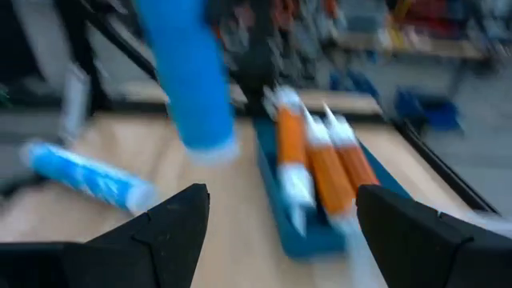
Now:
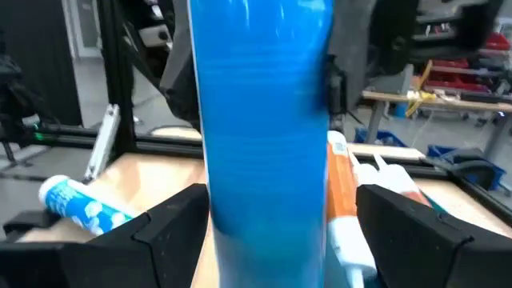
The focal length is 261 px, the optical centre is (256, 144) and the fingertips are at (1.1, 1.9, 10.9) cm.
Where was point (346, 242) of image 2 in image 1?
[292, 185]
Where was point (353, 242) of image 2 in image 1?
[295, 186]
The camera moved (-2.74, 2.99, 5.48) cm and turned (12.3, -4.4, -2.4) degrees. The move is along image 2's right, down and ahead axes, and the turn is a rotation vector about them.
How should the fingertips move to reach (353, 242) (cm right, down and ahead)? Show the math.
In image 1: (295, 186)
Lens distortion: small
With the camera's turn undone = (295, 186) rotated by (-12.3, 4.4, 2.4) degrees = (316, 250)
Parallax in x = 316 - 353 = -37 px
Pixels from centre = 316 - 256 = 60 px
Depth = (focal length * move right - pixels from centre * move ahead) / parallax = (261 * (-2.74) - 60 * 5.48) / (-37) = (-715.14 - 328.8) / (-37) = -1043.94 / (-37) = 28.2 cm
Right of the camera ≈ 10.5 cm
Down from the camera ≈ 10.7 cm
From the fingertips = (right, down, depth) - fingertips = (10.5, 10.7, 28.2) - (1.1, 1.9, 10.9) = (9.4, 8.8, 17.3) cm
If I closed now, would that point be between the fingertips? no
